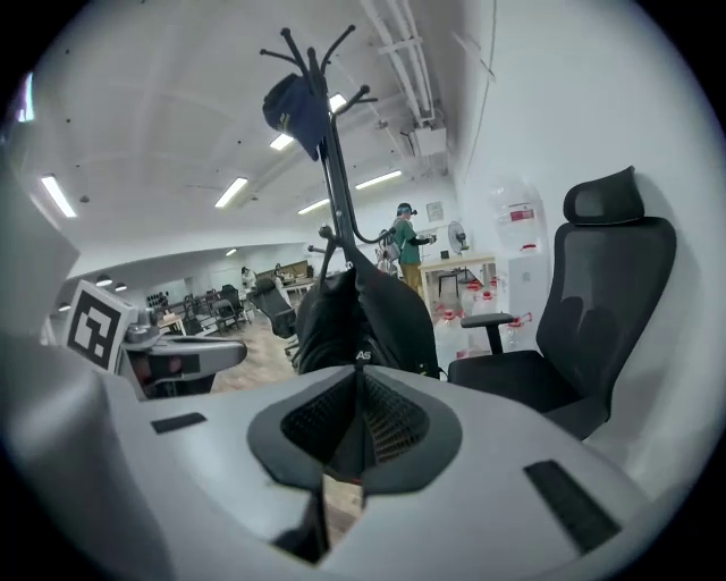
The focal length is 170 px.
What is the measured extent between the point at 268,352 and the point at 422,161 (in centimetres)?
505.7

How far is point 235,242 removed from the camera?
4.05 meters

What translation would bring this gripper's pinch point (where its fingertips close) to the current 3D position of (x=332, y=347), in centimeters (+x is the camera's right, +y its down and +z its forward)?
(-5.1, 6.5, 20.2)

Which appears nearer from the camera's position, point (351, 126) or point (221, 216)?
point (351, 126)

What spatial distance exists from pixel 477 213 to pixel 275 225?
525.6cm

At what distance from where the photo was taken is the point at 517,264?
0.83 m

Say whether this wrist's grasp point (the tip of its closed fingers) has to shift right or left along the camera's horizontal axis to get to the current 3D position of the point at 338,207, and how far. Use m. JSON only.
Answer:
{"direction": "left", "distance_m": 0.049}

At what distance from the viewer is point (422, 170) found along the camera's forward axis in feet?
13.07

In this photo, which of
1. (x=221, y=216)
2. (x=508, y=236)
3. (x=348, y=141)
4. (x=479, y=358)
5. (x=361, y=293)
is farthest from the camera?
(x=221, y=216)

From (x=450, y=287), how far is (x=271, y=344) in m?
3.40

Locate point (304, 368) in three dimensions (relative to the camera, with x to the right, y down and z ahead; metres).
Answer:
(-0.107, 0.151, 0.285)

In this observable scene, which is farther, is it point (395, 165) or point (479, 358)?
point (395, 165)

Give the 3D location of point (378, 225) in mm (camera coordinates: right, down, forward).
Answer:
(436, -1780, 4916)

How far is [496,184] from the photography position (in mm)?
868

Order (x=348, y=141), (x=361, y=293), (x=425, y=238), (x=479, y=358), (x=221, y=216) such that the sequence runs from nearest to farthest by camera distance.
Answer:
(x=361, y=293), (x=479, y=358), (x=425, y=238), (x=348, y=141), (x=221, y=216)

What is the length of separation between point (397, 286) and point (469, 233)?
3.84 m

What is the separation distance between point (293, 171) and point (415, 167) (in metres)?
3.00

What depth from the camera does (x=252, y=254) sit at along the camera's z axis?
15.852 ft

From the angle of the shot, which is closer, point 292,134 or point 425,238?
point 292,134

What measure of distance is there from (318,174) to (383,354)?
466.5 centimetres

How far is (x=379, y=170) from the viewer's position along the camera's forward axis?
3.89 m

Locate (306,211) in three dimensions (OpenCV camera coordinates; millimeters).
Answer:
(-1738, -2252, 4870)

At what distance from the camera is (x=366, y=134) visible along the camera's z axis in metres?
2.65

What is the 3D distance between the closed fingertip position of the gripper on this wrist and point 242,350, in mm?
149

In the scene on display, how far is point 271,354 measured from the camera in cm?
216.0

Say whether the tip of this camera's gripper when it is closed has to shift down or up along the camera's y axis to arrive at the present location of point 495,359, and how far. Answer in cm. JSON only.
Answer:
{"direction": "down", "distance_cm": 28.2}

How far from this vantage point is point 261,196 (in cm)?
405.0
